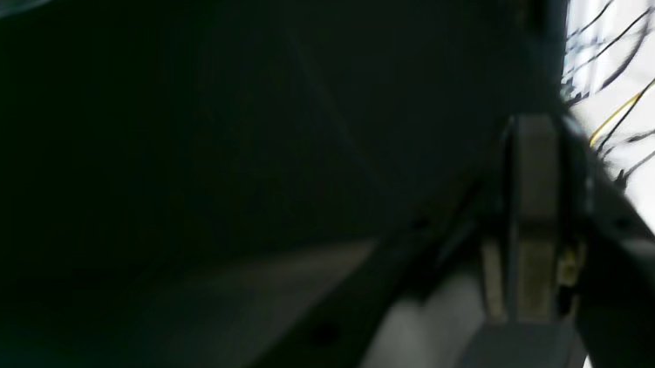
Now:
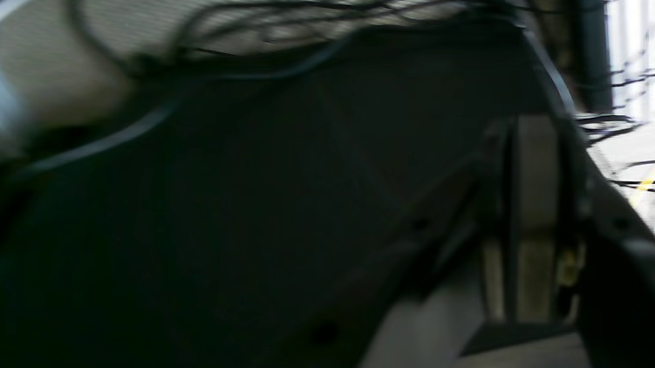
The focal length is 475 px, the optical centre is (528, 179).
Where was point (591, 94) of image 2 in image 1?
[548, 48]
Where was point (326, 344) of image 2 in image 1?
on the gripper
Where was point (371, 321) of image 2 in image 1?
on the gripper
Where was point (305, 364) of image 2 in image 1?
on the gripper
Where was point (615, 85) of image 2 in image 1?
[571, 42]
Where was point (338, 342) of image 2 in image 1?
on the gripper
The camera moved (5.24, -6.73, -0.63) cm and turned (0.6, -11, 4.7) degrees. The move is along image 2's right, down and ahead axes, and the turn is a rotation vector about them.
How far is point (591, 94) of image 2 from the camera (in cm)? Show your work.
Same point in image 1: (548, 48)
Lens distortion: small
Without the rotation = (548, 48) rotated by (-0.6, 11, -4.7) degrees = (630, 45)
Disparity in y = 45 - 94 = -49 px
Pixels from centre = 45 - 179 = -134 px
Depth = (focal length · move down - pixels from centre · move ahead) / disparity = (475 · (-6.73) - (-134) · (-0.63)) / (-49) = (-3196.75 - 84.42) / (-49) = -3281.17 / (-49) = 67.0 cm
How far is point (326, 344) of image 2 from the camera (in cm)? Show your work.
Same point in image 1: it moves with the camera, so can't triangulate
Depth ≈ 6.2 cm
